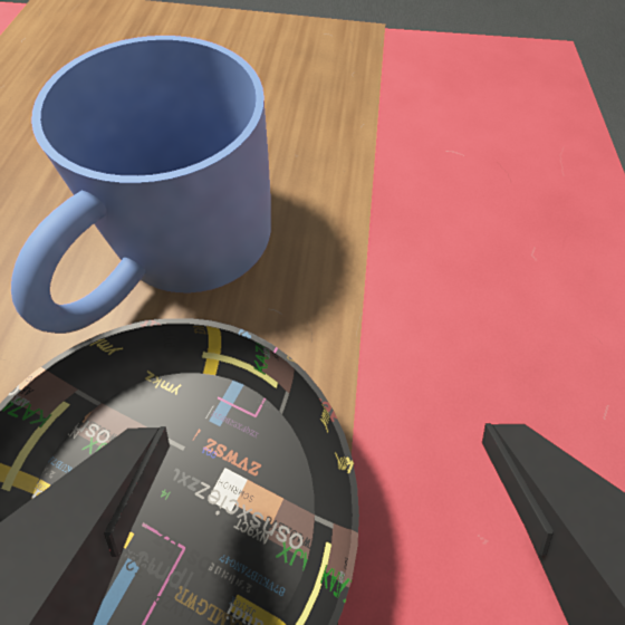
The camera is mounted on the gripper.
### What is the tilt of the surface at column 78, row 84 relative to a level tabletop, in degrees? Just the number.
90

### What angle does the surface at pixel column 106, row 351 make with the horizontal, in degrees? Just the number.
76

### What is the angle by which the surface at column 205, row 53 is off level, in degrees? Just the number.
89

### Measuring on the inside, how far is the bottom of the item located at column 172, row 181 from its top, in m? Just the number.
0.062

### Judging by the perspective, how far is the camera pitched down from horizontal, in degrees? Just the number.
62

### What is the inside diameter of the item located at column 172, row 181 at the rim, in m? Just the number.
0.069

